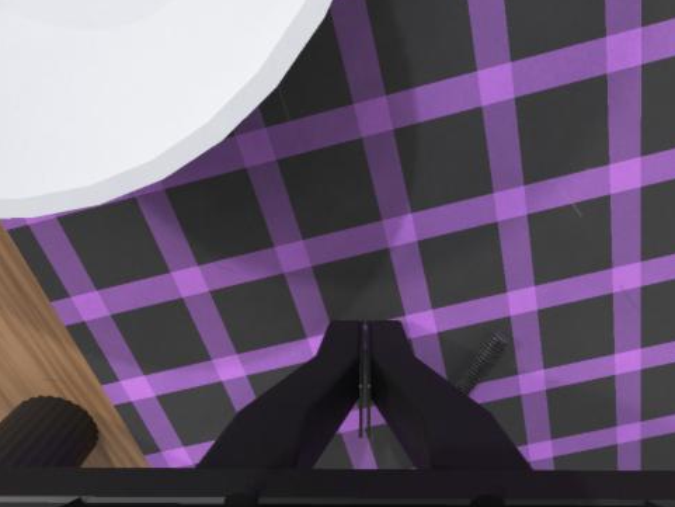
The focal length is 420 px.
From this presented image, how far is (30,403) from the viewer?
0.134m

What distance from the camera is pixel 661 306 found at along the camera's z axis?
4.51 inches

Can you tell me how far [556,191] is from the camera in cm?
10.4

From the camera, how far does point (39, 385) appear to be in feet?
0.443

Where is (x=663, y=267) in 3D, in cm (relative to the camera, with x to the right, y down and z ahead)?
(9.1, 0.4, 11.0)

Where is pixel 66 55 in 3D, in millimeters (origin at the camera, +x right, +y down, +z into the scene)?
(-54, -40, 91)

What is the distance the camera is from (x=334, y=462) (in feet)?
0.462

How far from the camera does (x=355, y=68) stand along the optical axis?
0.097 meters

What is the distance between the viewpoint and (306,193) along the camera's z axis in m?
0.108

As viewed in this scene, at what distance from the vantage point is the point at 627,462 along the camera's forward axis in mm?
137
